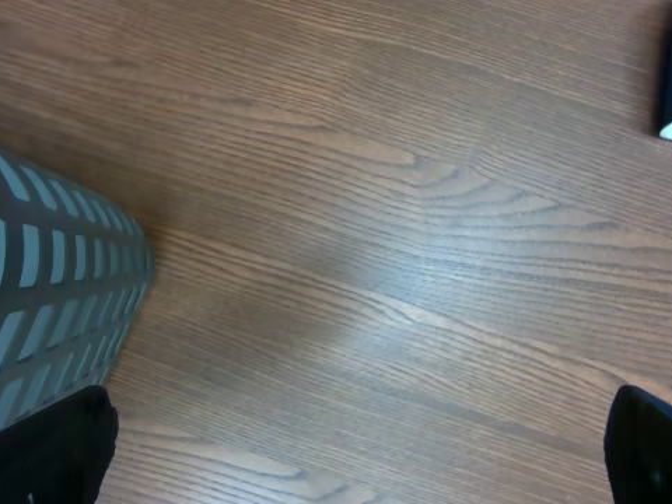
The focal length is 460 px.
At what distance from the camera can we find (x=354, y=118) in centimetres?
38.9

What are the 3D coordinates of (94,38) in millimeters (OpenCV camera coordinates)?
(-207, -183, 387)

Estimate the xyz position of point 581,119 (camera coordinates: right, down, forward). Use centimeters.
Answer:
(21.3, -11.5, 39.2)

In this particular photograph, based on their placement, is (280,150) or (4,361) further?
(280,150)

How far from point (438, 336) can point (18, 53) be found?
432 mm

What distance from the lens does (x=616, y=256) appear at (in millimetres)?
390

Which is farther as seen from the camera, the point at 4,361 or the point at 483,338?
the point at 483,338

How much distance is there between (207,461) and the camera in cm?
38.0

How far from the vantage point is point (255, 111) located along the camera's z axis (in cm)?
38.8

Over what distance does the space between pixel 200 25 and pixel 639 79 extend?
384mm

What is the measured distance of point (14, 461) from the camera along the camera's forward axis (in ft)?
0.218

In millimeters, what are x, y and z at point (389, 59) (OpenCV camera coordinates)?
(46, -166, 391)

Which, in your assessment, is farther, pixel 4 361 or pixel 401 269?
pixel 401 269

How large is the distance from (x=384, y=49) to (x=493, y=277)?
217mm

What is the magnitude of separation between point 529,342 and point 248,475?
0.865ft

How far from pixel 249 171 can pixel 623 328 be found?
348 mm

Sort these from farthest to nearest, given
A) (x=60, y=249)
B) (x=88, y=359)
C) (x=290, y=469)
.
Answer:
(x=290, y=469) > (x=88, y=359) > (x=60, y=249)

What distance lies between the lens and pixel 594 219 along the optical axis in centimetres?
39.0

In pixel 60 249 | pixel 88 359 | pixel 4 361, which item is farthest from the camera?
pixel 88 359

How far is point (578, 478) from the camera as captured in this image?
1.262ft

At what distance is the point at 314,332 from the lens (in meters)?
0.384

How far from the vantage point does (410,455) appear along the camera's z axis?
38.3cm

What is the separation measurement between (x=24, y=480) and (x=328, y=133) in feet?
1.146
